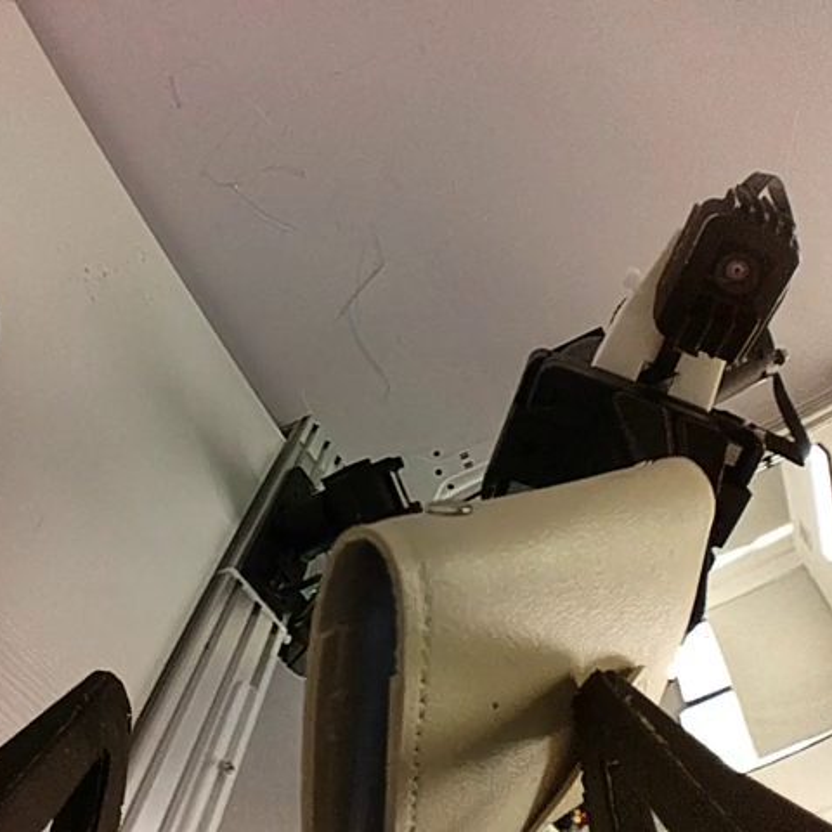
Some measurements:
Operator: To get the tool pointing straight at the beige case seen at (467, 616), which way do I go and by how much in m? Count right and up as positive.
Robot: (+0.015, +0.026)
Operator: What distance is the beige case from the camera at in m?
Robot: 0.079
